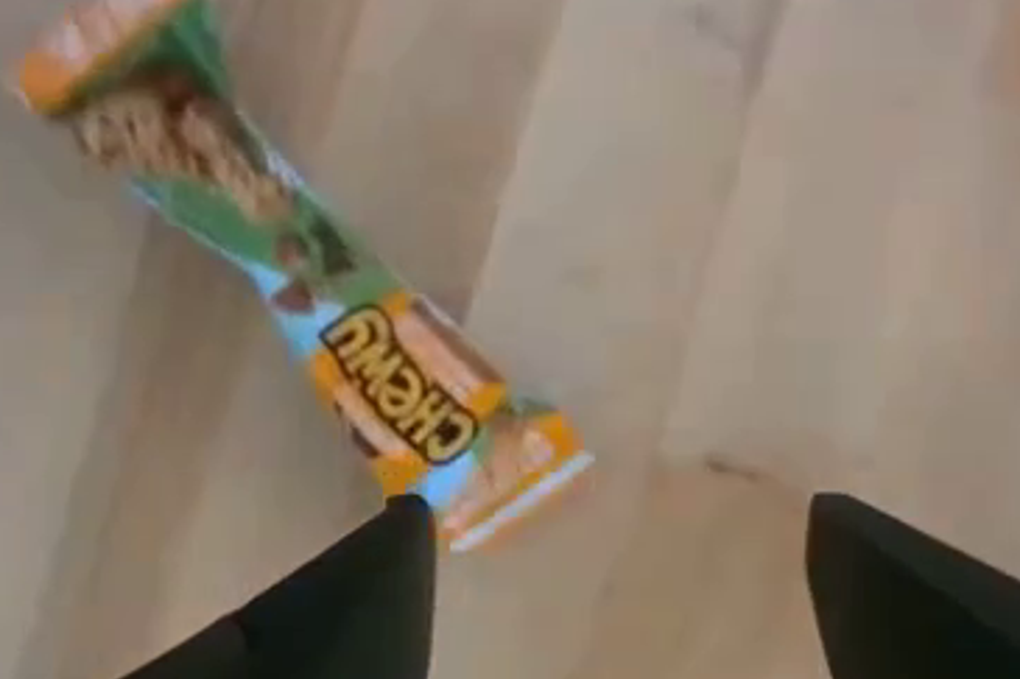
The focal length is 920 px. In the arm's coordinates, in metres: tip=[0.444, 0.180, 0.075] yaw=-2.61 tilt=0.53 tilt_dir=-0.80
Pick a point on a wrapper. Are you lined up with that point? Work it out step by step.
Wrapper: pixel (465, 445)
Going straight down, the gripper lands at: (662, 539)
Offset right in the image ≈ -0.037 m
Offset up in the image ≈ 0.018 m
Image right, in the arm's axes = (cos(yaw), sin(yaw)) = (cos(-2.61), sin(-2.61)) = (-0.862, -0.507)
Image up, in the arm's axes = (-sin(yaw), cos(yaw)) = (0.507, -0.862)
Move = offset right * image right + offset up * image up = -0.037 * (-0.862, -0.507) + 0.018 * (0.507, -0.862) = (0.041, 0.003) m
New position = tip + move = (0.444, 0.180) + (0.041, 0.003) = (0.485, 0.183) m
Distance to move = sqrt(0.041^2 + 0.003^2) = 0.041 m
Lined up (within 0.02 m)? 0.041 >= 0.02, so no
